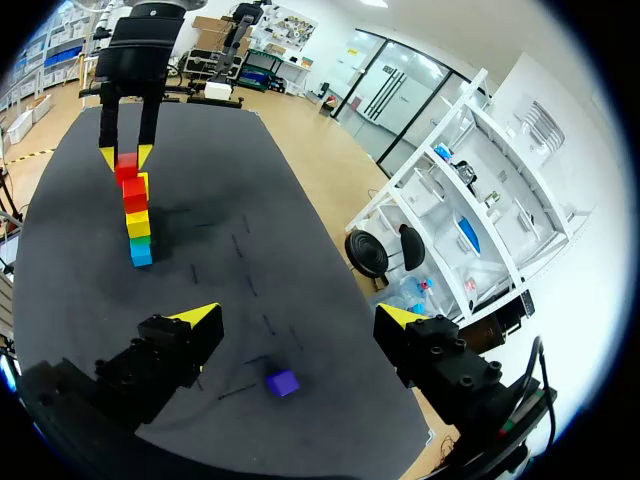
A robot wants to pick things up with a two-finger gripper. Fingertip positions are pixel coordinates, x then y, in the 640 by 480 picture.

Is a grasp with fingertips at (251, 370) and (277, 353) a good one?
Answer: No

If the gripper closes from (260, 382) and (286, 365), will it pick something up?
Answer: Yes

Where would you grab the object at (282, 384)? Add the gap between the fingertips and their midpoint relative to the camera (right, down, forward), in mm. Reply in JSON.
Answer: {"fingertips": [[271, 361], [290, 400]], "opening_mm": 66, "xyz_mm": [-35, 203, 236]}

